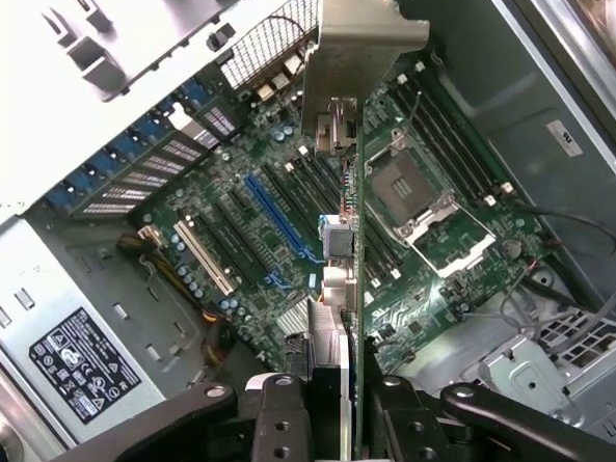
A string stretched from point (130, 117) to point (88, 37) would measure 192 mm.
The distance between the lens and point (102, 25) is 408 mm.
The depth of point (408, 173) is 403 mm.
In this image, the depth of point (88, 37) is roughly 381 mm.
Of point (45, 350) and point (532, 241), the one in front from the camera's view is point (45, 350).
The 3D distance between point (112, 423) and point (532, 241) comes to 399 mm.
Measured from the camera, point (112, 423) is 270 mm away.
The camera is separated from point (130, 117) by 257 mm.
